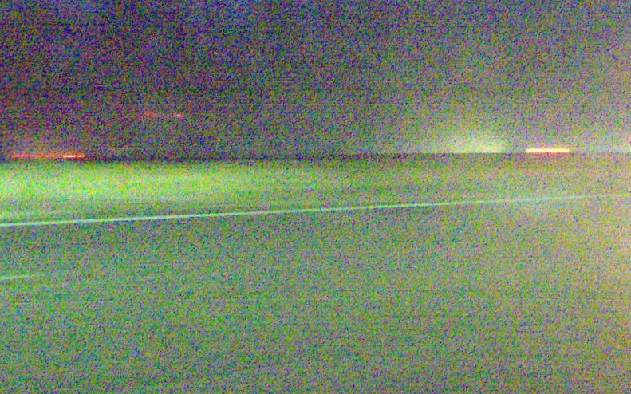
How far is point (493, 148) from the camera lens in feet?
64.3

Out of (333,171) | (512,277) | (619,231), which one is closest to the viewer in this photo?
(512,277)

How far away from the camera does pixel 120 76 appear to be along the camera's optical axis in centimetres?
3986

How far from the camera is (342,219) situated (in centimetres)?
1142

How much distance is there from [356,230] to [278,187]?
4.02m

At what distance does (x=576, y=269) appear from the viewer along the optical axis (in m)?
7.81

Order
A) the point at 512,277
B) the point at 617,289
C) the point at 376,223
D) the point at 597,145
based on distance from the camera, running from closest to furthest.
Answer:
the point at 617,289 → the point at 512,277 → the point at 376,223 → the point at 597,145

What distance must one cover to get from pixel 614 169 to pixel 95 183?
11.6 metres

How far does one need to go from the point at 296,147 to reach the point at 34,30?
81.8 feet

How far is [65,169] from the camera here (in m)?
12.8

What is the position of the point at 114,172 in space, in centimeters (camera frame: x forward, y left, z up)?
(1302, 319, 40)

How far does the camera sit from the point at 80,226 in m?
10.6

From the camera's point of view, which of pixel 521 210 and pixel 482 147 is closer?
pixel 521 210

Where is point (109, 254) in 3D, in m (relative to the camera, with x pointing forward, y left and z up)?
(8.81, 2.18, -0.57)

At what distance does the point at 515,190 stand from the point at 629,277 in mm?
8647

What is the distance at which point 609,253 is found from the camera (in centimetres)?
864

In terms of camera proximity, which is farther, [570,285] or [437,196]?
[437,196]

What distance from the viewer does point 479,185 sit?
15969mm

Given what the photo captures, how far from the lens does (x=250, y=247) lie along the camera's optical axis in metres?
9.12

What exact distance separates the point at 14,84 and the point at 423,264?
33044 millimetres

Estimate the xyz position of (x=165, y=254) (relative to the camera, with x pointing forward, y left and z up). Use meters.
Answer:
(8.66, 1.56, -0.57)

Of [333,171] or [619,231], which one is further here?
[333,171]

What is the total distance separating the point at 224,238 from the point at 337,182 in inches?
202
